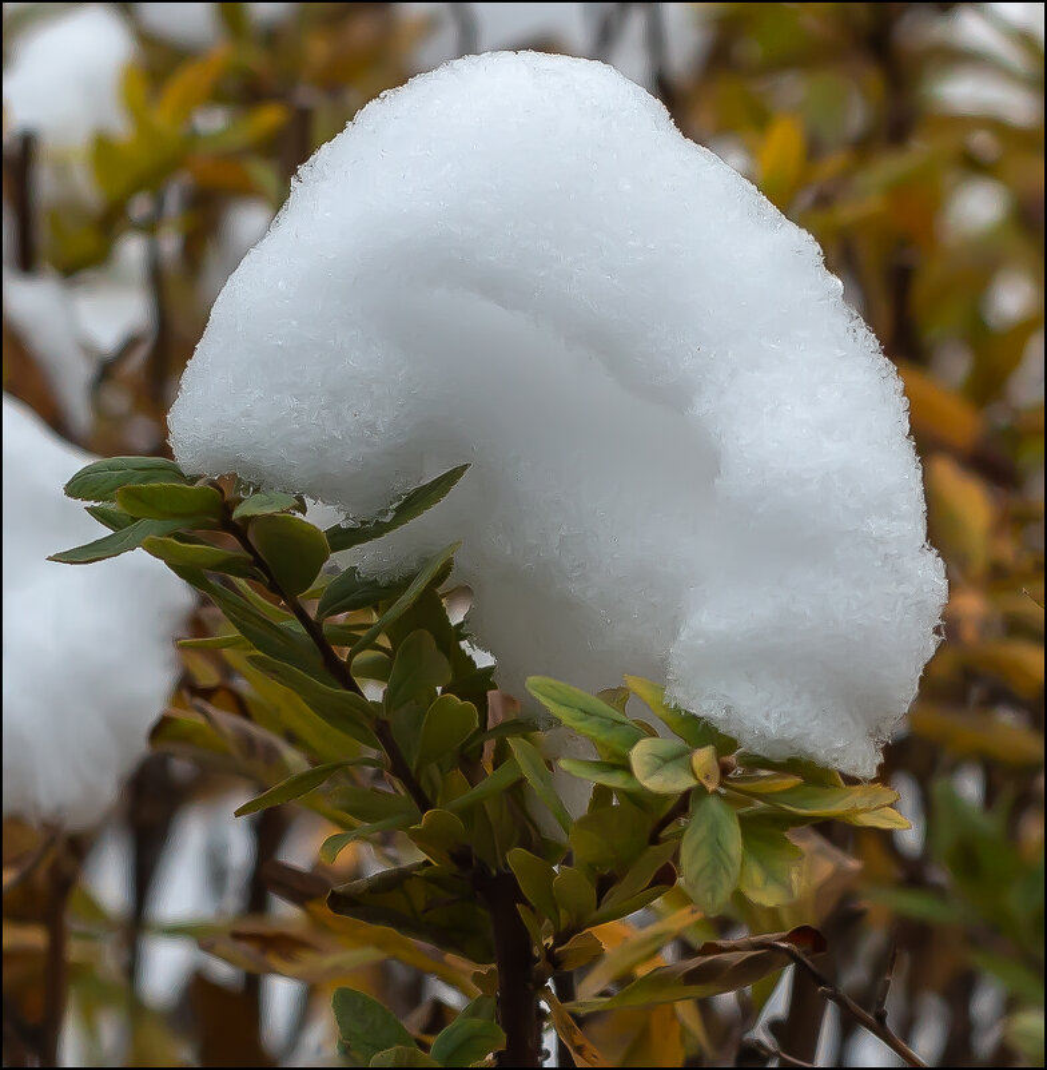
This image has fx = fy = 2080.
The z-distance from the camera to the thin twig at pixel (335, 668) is 281 millimeters.
